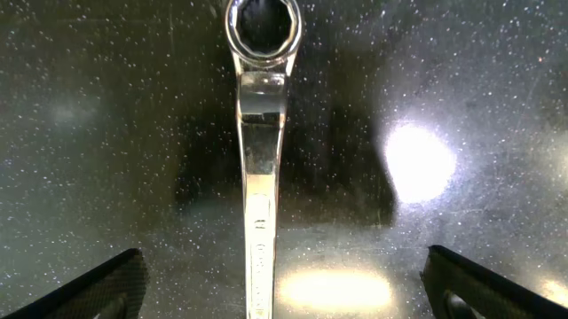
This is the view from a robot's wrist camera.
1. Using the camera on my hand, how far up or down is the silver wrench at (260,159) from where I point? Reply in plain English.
Should be 33 mm up.
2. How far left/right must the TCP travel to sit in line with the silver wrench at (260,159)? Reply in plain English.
For the silver wrench at (260,159): 7 mm left.
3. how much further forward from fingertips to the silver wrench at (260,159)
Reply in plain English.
15 mm along the approach axis.
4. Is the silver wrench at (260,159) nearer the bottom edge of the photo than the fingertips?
No.
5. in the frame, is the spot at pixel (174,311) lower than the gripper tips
Yes.
